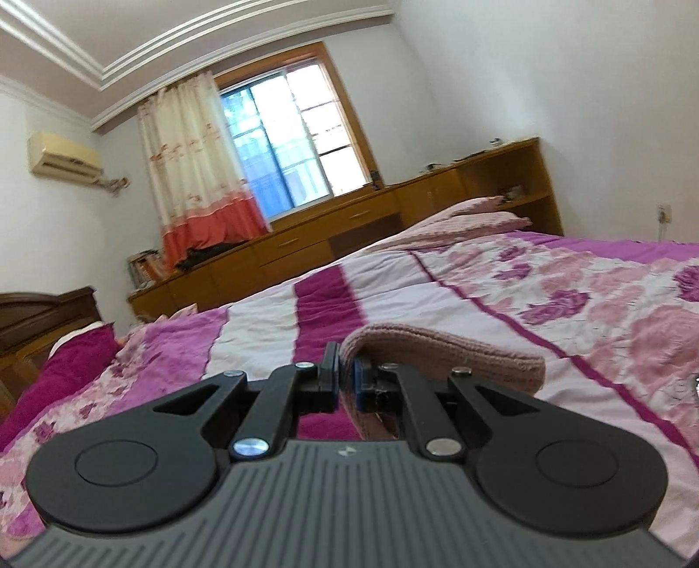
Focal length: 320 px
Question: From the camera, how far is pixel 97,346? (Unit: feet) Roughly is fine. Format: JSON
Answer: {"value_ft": 4}

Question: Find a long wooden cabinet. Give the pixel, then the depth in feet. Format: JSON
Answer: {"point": [358, 227], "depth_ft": 8}

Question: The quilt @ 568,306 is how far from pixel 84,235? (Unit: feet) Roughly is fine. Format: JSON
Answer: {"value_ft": 9}

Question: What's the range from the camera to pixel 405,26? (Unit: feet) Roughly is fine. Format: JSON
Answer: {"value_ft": 8}

